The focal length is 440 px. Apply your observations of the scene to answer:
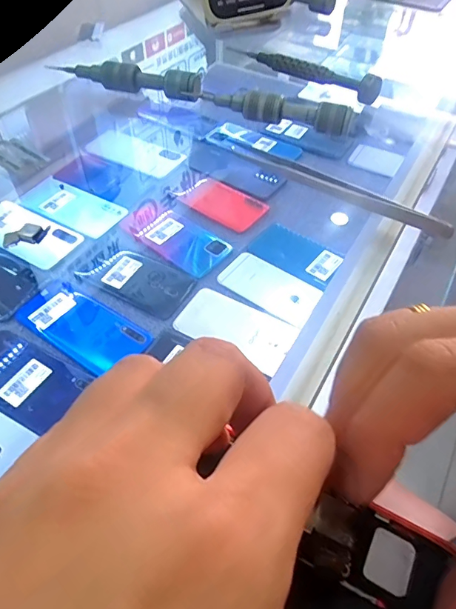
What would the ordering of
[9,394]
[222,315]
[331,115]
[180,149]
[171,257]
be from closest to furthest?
[331,115]
[9,394]
[222,315]
[171,257]
[180,149]

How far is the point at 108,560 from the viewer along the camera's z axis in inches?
2.45

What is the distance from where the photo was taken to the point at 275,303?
1.762 feet

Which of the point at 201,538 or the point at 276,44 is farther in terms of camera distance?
the point at 276,44

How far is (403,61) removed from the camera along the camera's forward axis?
0.85 metres

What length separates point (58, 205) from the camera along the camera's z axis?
2.117 feet

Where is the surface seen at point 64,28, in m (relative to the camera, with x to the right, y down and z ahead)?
(-0.625, -1.051, 1.664)

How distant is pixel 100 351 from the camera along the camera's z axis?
1.606 feet

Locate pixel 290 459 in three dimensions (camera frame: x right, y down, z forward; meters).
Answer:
(0.012, 0.030, 0.084)

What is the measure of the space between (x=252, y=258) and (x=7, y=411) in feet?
1.10

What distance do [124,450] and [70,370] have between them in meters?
0.42

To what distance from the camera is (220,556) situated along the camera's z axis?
0.206 ft

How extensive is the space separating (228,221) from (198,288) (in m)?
0.14

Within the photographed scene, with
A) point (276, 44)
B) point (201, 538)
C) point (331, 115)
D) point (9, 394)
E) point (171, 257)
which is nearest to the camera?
point (201, 538)

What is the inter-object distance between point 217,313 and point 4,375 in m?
0.24

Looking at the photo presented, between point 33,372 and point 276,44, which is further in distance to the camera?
point 276,44

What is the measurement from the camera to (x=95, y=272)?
0.56 meters

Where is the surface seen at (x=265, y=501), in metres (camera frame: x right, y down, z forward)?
(0.006, 0.033, 0.073)

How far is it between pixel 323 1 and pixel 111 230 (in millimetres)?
373

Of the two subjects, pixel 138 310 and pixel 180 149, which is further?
pixel 180 149

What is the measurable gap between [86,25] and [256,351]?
5.849 feet

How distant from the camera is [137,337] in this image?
49.9 centimetres

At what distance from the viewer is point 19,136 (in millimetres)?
1589
